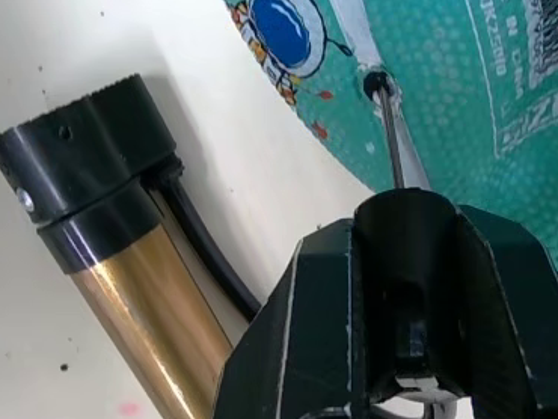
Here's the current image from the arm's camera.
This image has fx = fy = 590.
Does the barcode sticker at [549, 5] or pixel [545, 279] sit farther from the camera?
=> The barcode sticker at [549, 5], by depth.
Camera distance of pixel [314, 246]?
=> Roughly 8.4 centimetres.
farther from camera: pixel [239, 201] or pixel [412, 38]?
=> Pixel [239, 201] lies farther out.
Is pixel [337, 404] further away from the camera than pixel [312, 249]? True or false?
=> false
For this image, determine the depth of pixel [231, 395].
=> Somewhere near 6.4 centimetres.
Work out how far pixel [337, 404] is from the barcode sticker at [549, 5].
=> Around 8.8 centimetres, point to point.
